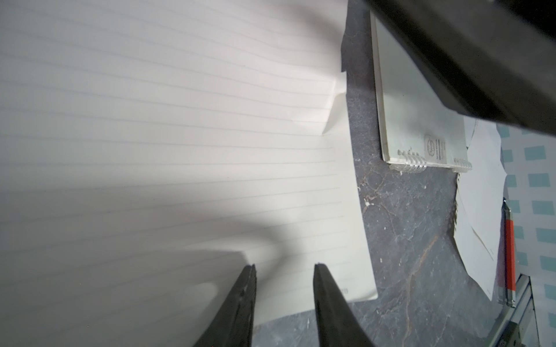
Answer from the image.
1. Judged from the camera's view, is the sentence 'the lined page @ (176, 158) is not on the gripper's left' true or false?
false
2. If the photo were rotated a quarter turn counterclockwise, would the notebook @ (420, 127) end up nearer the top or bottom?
top
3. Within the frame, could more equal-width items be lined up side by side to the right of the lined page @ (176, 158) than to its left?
yes
